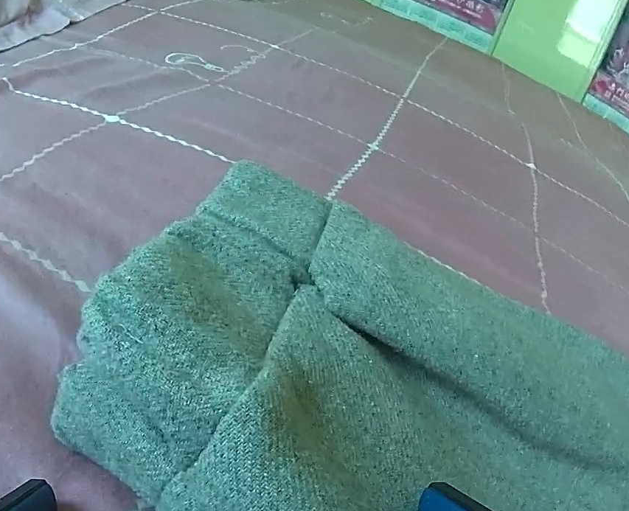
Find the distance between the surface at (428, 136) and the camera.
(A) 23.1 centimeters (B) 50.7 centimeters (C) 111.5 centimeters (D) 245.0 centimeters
(B)
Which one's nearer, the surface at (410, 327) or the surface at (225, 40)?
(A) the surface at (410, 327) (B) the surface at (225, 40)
(A)
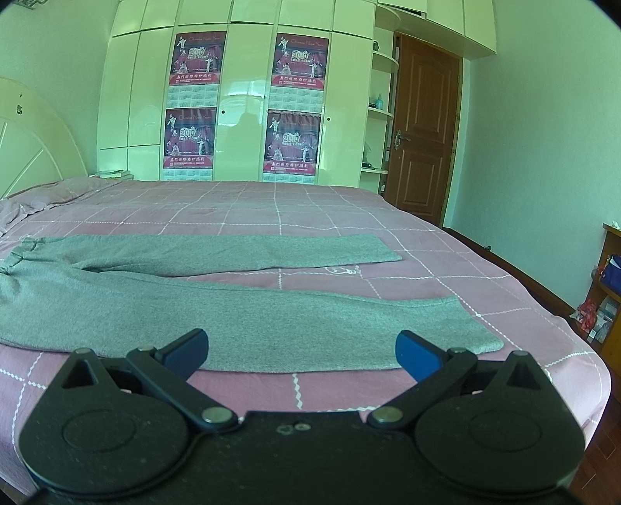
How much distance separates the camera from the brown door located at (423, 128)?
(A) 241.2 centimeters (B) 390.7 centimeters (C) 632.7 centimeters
(A)
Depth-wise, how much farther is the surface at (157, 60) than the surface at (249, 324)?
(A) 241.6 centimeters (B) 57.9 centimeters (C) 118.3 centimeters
(C)
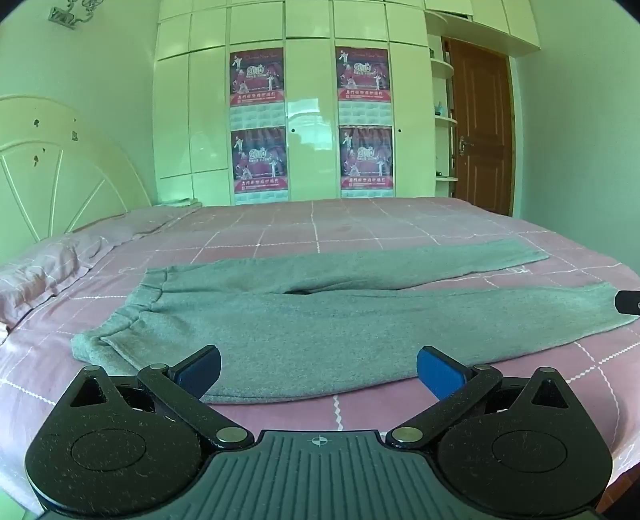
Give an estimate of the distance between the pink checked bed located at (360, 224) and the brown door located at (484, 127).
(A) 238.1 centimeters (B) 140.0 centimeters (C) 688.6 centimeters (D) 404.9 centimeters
(A)
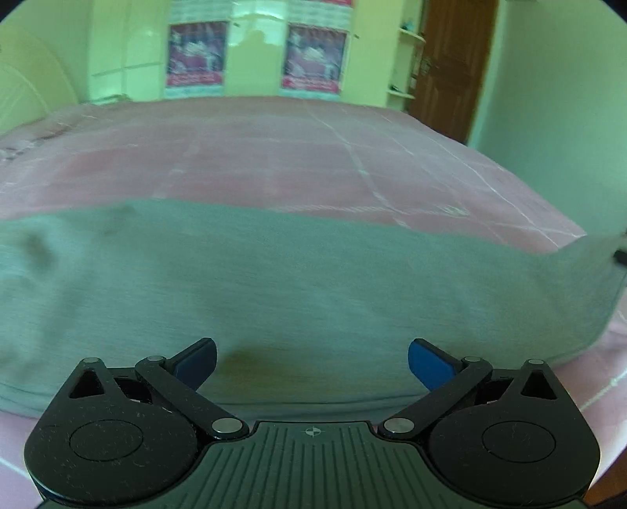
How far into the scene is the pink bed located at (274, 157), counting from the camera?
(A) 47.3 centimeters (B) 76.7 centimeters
(A)
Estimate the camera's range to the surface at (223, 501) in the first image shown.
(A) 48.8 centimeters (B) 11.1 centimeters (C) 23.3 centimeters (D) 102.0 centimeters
(B)
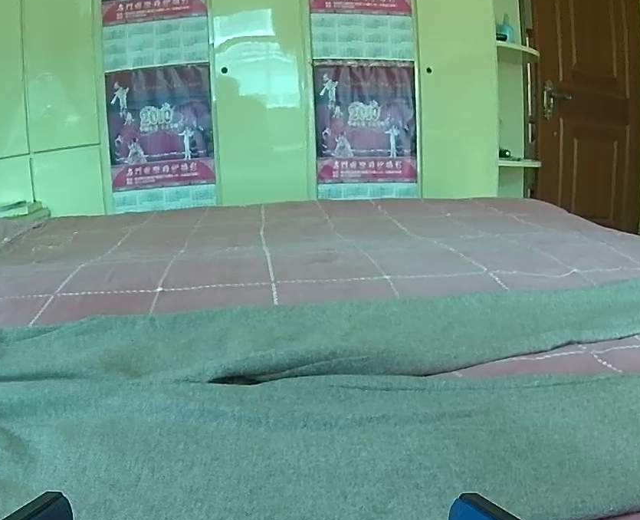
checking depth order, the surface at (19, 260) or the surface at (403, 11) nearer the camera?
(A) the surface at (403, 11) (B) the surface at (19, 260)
(B)
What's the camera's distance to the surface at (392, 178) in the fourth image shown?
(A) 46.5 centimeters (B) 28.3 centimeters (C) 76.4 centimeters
(A)
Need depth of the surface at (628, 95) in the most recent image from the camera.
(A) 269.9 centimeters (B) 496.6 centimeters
(A)
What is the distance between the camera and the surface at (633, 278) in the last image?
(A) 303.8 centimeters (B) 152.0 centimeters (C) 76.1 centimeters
(C)
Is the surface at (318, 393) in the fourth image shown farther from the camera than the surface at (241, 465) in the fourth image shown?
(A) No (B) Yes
(B)
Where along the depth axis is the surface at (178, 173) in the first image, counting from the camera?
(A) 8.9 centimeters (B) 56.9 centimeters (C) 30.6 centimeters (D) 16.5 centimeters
(C)
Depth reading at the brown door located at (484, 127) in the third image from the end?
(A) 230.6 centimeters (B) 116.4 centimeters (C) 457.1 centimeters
(A)
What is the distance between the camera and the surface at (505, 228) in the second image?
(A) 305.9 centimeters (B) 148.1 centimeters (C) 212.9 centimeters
(C)
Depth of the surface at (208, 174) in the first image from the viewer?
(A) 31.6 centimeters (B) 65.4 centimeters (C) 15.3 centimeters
(A)
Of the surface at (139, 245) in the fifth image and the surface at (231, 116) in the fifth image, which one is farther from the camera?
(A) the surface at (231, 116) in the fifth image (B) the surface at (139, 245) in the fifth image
(A)
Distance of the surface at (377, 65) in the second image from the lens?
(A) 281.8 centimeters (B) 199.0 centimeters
(B)
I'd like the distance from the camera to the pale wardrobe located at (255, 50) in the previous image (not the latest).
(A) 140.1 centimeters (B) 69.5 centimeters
(A)
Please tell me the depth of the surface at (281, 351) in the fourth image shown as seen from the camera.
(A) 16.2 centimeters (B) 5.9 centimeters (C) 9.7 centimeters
(A)
